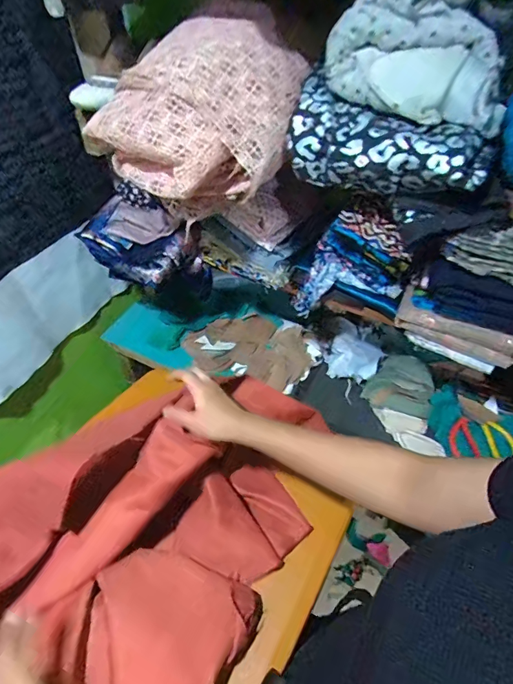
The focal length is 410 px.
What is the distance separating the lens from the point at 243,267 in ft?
2.598

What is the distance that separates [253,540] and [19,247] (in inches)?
27.95

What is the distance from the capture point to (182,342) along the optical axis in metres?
1.026

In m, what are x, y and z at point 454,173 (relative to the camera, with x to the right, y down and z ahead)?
(0.227, -0.193, 0.464)

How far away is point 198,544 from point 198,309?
0.658 m

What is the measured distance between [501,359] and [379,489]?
361 millimetres

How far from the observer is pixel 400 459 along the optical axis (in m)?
0.409

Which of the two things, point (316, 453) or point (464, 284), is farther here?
point (464, 284)

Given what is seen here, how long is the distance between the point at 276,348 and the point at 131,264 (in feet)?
1.275

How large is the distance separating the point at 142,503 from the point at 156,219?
0.533 m

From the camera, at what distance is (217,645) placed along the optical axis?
47.1cm

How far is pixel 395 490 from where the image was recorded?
1.347 feet

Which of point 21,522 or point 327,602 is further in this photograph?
point 327,602

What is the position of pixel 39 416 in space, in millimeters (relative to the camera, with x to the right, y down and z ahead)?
(-596, 203, 1111)

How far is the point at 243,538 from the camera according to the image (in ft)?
1.876

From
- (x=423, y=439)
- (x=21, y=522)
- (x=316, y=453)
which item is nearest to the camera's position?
(x=316, y=453)

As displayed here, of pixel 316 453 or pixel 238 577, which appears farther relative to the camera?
pixel 238 577

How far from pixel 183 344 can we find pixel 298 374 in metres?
0.303

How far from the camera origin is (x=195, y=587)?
1.677 feet

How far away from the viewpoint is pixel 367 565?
3.980ft

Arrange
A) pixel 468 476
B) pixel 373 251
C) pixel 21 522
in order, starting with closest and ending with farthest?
pixel 468 476, pixel 21 522, pixel 373 251

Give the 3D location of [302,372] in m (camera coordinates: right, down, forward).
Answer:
(0.107, 0.071, 0.939)

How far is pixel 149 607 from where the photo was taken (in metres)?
0.492
